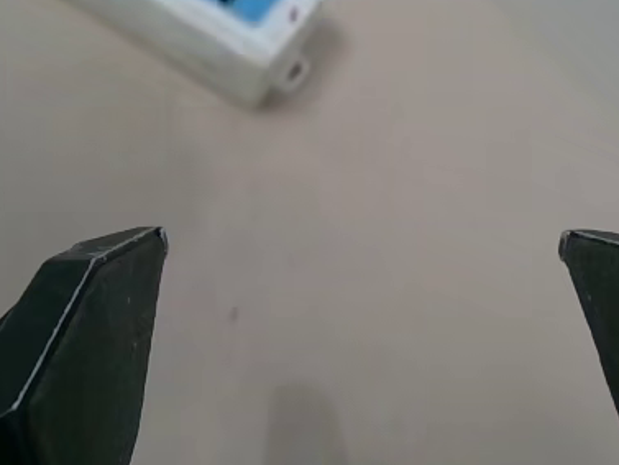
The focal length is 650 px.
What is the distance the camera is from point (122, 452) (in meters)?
0.08

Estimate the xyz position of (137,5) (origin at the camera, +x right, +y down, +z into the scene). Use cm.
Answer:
(-7.0, -9.3, 25.9)

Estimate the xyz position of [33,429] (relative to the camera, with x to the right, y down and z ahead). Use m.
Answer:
(-0.025, 0.018, 0.060)

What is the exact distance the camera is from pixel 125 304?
0.09 m

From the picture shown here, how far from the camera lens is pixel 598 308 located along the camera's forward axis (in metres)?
0.09

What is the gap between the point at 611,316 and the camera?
3.52 inches

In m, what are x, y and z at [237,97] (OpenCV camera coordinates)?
(-0.031, -0.058, 0.276)

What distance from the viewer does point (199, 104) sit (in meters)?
0.27

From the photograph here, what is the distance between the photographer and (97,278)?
7.5 cm

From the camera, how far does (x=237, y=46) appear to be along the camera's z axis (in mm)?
255

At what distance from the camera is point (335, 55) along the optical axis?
30.8 centimetres

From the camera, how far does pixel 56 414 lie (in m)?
0.06
